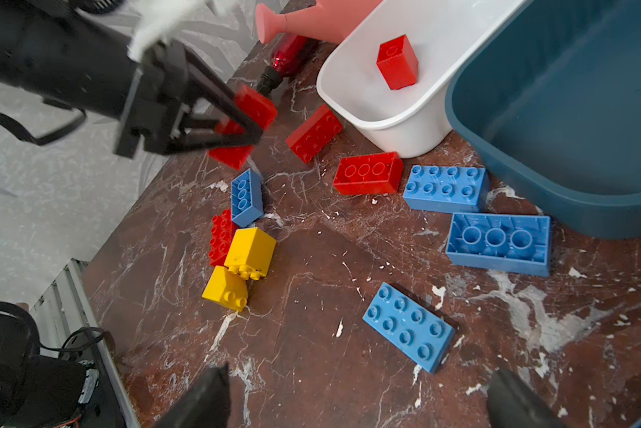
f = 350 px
Query: Which way should a wrist camera swing, left or right, to re-center its view from the yellow brick seen at (251, 248) to the blue brick seen at (402, 321)?
A) left B) right
Result: B)
Query: If the aim is to nudge the blue brick seen at (402, 321) so it ends up nearer the yellow brick seen at (251, 248), should the gripper contact the blue brick seen at (402, 321) on its right or left side from the camera's perspective?
A) right B) left
Result: A)
